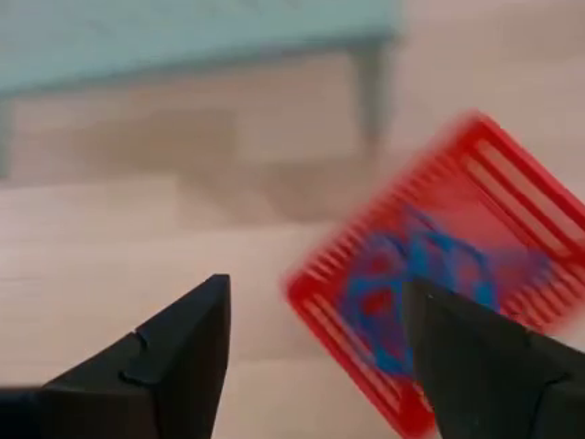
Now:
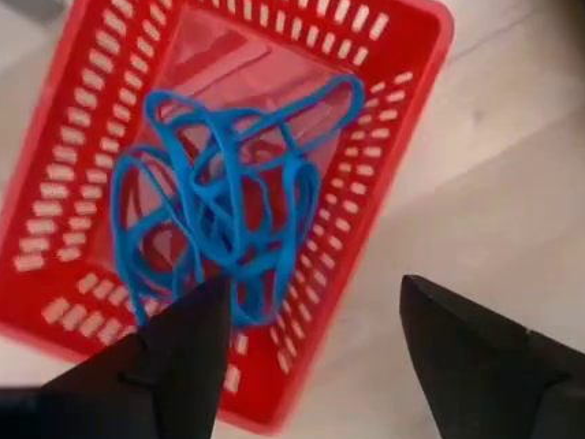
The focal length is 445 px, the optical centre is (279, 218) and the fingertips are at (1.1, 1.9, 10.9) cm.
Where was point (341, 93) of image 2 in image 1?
[533, 262]
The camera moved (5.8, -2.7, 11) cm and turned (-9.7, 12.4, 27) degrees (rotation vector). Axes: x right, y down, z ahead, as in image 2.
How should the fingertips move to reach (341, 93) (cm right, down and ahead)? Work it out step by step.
Same point in image 1: (533, 262)
Lens distortion: too large to triangulate
Estimated depth ~ 19.5 cm
Right of the camera = (x - centre x) * depth / focal length = (341 - 279) * 19.5 / 445 = 2.7 cm
Down from the camera = (y - centre y) * depth / focal length = (93 - 218) * 19.5 / 445 = -5.5 cm
From the fingertips = (right, down, depth) - fingertips = (2.7, -5.5, 19.5) - (1.1, 1.9, 10.9) = (1.6, -7.4, 8.6) cm
Is that point where the fingertips would close? no
